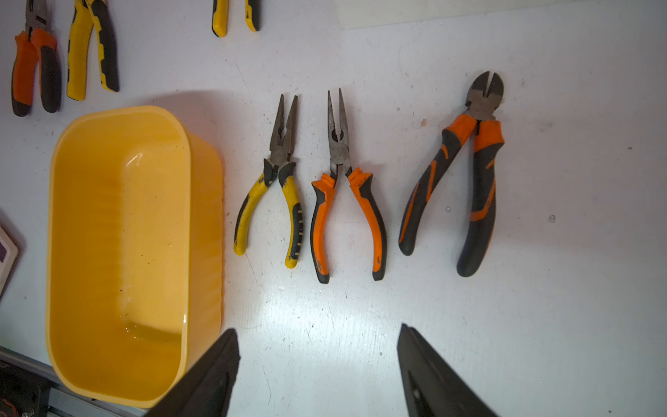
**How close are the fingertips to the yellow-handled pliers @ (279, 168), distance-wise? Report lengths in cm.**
17.5cm

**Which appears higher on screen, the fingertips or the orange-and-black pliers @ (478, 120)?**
the orange-and-black pliers @ (478, 120)

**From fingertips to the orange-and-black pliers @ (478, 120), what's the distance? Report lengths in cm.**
20.4cm

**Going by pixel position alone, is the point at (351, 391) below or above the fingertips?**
below

